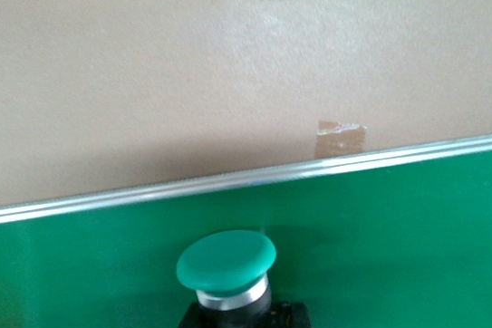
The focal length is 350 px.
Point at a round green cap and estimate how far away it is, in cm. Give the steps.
Pixel: (226, 261)
Edge pixels: (177, 270), (275, 253)
Span in the image = sqrt((275 - 177)^2 + (270 - 253)^2) = 99 px
Actual span: about 3.8 cm
Depth = focal length * actual span / span in the image = 350 * 3.8 / 99 = 13.4 cm
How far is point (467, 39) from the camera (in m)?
0.200
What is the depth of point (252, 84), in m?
0.204
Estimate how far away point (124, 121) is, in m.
0.208
